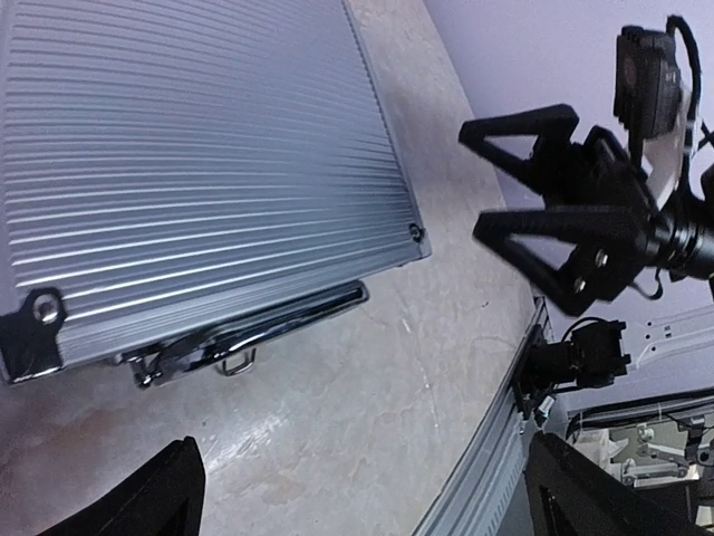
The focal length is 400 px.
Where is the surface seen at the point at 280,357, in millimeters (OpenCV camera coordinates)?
(-40, 46, 200)

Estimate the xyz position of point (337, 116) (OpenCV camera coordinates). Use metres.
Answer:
(-0.010, -0.074, 0.182)

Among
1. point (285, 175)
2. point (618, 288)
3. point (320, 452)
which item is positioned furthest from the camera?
point (320, 452)

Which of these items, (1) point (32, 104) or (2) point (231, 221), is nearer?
(1) point (32, 104)

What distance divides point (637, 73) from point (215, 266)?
0.19 metres

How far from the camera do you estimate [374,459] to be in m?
0.24

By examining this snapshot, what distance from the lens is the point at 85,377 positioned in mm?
120

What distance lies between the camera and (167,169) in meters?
0.10

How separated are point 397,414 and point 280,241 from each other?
18.4 cm

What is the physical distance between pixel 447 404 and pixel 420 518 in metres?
0.10

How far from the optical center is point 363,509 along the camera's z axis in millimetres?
217

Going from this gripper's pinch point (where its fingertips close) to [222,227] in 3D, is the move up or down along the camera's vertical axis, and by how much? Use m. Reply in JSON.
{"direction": "up", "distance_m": 0.063}

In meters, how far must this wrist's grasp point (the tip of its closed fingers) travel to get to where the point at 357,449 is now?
0.15

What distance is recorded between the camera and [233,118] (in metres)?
0.13

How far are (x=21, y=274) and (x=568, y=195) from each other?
0.27m

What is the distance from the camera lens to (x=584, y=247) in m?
0.17

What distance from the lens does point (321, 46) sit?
0.18 metres

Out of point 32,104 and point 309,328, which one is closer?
point 32,104

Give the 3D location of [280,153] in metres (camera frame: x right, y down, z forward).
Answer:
(-0.029, -0.043, 0.143)

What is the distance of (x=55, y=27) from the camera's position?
0.08m

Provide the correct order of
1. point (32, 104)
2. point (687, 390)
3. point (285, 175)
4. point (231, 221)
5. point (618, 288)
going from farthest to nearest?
1. point (687, 390)
2. point (618, 288)
3. point (285, 175)
4. point (231, 221)
5. point (32, 104)

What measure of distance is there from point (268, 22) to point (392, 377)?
233 mm

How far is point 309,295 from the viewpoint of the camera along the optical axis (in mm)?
141

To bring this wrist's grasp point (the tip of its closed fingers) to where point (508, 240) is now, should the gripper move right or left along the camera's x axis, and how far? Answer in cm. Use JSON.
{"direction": "right", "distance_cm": 7.0}

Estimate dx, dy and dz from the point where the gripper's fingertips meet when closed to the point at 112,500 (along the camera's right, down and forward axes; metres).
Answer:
(-0.051, -0.003, -0.035)

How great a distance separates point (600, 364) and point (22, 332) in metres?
0.58

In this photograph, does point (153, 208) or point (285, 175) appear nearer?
point (153, 208)
